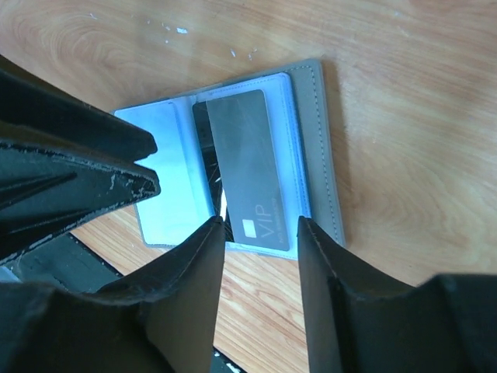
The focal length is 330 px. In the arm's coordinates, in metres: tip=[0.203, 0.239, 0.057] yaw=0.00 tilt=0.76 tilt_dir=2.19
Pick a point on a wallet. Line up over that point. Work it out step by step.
Wallet: at (240, 162)
Where the gripper would land: (280, 203)
Offset right in the picture ~ -0.024 m
Offset up in the picture ~ 0.020 m
Picture right, in the arm's axes = (cos(yaw), sin(yaw)) = (cos(0.00), sin(0.00)) = (1.000, 0.000)
Picture up, in the arm's axes = (-sin(yaw), cos(yaw)) = (0.000, 1.000)
Move = offset right * picture right + offset up * picture up = -0.024 * (1.000, 0.000) + 0.020 * (0.000, 1.000) = (-0.024, 0.020) m
New position = tip + move = (0.203, 0.239) + (-0.024, 0.020) = (0.179, 0.259) m
Distance to move = sqrt((-0.024)**2 + 0.020**2) = 0.031 m
Already lined up (within 0.02 m)? 0.031 >= 0.02, so no
